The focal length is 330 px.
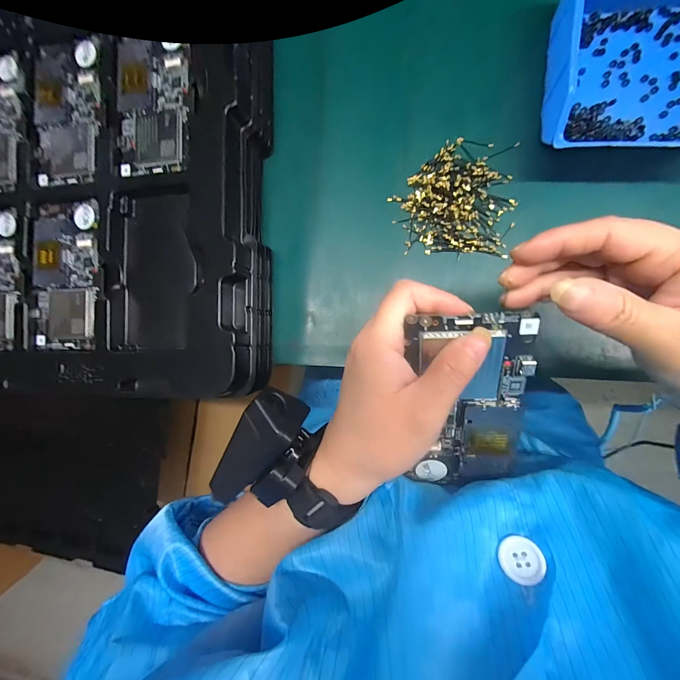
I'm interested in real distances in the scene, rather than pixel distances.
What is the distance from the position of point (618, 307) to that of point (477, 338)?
0.055 m

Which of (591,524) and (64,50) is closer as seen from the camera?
(591,524)

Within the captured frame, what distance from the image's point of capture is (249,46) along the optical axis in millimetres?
265

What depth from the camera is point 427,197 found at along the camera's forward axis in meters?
0.262

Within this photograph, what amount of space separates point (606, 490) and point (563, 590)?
0.186 feet

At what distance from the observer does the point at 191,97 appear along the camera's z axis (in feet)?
0.870

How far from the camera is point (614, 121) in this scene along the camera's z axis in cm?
23.8

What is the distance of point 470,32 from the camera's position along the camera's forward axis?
270mm

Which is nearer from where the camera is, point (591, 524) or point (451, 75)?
point (591, 524)

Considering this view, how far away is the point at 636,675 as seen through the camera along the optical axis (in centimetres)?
13.1

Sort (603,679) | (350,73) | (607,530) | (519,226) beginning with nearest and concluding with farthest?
(603,679), (607,530), (519,226), (350,73)

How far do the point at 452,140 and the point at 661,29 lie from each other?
156 millimetres

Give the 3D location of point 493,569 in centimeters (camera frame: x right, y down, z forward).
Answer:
(7.4, 11.0, 15.6)

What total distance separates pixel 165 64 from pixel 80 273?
0.612 feet

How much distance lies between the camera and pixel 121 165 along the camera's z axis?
0.896 feet

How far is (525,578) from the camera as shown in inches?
5.96

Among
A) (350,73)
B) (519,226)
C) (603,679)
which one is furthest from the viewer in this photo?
(350,73)

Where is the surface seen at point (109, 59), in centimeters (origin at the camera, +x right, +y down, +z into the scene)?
(-19.5, -23.7, 27.5)

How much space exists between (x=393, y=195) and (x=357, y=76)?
11.0 cm

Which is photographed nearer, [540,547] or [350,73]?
[540,547]

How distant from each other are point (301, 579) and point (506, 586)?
0.098 metres

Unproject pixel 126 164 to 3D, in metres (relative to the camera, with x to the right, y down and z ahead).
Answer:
(-0.179, -0.147, 0.273)

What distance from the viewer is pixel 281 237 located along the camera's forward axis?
0.285m
